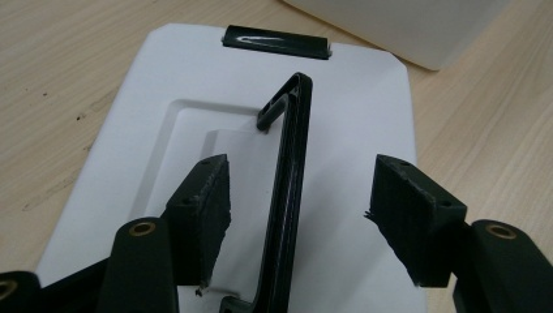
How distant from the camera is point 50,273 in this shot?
129mm

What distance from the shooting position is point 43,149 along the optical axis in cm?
18.0

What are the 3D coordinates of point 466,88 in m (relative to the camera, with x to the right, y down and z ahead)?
(0.141, -0.051, 0.209)

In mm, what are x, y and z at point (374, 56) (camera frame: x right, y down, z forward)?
(64, -65, 184)

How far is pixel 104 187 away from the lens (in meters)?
0.146

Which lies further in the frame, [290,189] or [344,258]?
[344,258]

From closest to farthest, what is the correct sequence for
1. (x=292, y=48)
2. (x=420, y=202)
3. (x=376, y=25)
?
(x=420, y=202) < (x=292, y=48) < (x=376, y=25)

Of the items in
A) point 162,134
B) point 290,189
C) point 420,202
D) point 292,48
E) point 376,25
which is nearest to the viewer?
point 420,202

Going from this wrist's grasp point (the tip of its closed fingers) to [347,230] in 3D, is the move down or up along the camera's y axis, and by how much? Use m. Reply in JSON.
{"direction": "down", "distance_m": 0.030}

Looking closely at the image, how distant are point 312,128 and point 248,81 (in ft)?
0.160

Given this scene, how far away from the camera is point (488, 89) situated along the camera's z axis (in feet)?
0.686

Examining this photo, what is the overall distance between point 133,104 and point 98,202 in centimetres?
5.8

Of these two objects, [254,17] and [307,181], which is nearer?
[307,181]

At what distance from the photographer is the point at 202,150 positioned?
0.520ft

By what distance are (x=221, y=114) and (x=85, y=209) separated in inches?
3.37

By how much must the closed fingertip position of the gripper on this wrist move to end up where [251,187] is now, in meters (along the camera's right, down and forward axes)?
(-0.023, 0.008, 0.034)

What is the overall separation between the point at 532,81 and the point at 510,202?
0.107 meters

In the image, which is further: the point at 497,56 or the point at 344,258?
the point at 497,56

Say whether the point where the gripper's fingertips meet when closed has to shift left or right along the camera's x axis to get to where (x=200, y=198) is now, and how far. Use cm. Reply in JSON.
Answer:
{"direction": "left", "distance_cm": 2.9}

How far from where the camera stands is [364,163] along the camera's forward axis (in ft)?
0.514

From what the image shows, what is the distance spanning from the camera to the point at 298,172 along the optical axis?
0.102 metres

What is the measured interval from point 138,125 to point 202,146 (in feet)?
0.126

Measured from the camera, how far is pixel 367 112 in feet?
0.552

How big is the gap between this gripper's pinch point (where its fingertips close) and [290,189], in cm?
1.5

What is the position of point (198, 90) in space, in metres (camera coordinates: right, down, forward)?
(-0.046, -0.040, 0.169)

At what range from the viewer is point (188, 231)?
7.0 cm

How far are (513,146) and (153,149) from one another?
231mm
